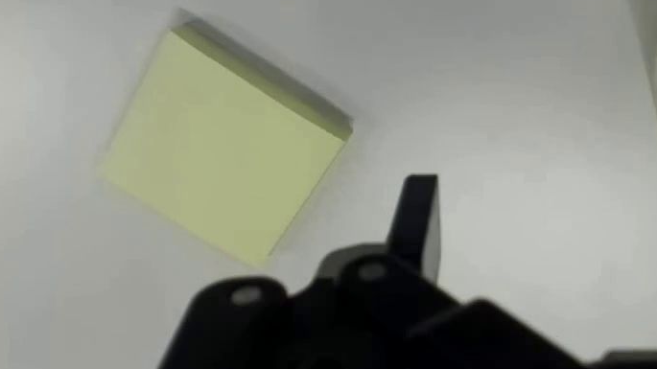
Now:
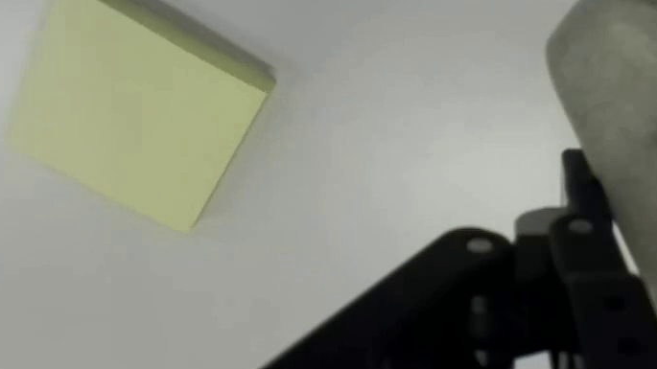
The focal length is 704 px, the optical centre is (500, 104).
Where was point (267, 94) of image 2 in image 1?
[343, 142]
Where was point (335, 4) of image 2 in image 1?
[411, 62]
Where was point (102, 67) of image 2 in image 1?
[196, 111]
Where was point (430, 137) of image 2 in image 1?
[489, 187]
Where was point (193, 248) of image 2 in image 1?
hidden
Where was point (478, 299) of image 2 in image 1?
on the gripper
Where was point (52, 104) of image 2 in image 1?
[147, 143]
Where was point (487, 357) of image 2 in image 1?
on the gripper
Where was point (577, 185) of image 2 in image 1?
on the gripper
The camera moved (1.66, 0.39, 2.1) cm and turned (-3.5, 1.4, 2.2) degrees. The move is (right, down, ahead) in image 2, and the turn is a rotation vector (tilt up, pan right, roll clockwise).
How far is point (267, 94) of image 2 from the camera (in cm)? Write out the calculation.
Same point in image 1: (343, 142)
Lens distortion: small
Without the rotation = (343, 142) rotated by (3.5, -1.4, -2.2) degrees = (326, 105)
Disparity in x = 326 - 267 = 59 px
Pixels from centre = 326 - 500 = -174 px
Depth = (focal length * move right - pixels from centre * move ahead) / disparity = (704 * 1.66 - (-174) * 2.1) / 59 = (1168.64 - (-365.4)) / 59 = 1534.04 / 59 = 26.0 cm
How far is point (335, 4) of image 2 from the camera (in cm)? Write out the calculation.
Same point in image 1: (411, 62)
Lens distortion: small
Without the rotation = (411, 62) rotated by (3.5, -1.4, -2.2) degrees = (391, 22)
Disparity in x = 391 - 335 = 56 px
Pixels from centre = 391 - 500 = -109 px
Depth = (focal length * move right - pixels from centre * move ahead) / disparity = (704 * 1.66 - (-109) * 2.1) / 56 = (1168.64 - (-228.9)) / 56 = 1397.54 / 56 = 25.0 cm
